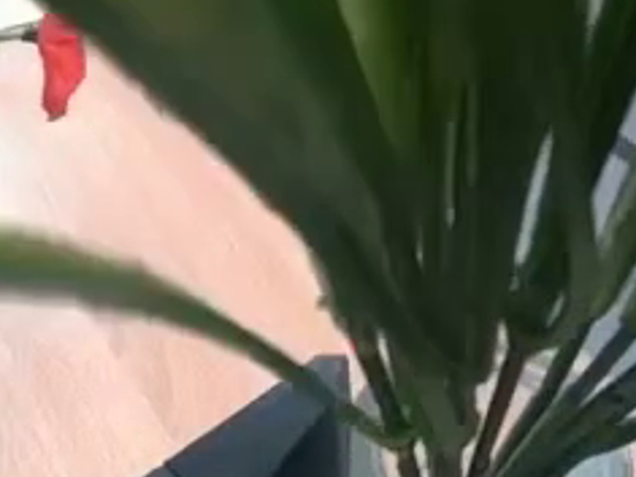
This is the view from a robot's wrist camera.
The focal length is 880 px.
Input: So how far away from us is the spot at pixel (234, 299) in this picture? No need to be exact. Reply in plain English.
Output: From the lens, the spot at pixel (234, 299) is about 27 cm away.
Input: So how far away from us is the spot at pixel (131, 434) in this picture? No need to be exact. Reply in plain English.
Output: From the lens, the spot at pixel (131, 434) is about 23 cm away.
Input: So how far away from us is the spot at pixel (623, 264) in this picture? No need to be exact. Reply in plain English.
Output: From the lens, the spot at pixel (623, 264) is about 7 cm away.
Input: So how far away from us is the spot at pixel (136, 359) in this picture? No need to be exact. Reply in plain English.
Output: From the lens, the spot at pixel (136, 359) is about 25 cm away.
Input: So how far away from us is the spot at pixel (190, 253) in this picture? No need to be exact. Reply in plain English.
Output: From the lens, the spot at pixel (190, 253) is about 28 cm away.
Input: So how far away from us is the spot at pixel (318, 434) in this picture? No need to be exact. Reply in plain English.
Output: From the lens, the spot at pixel (318, 434) is about 9 cm away.
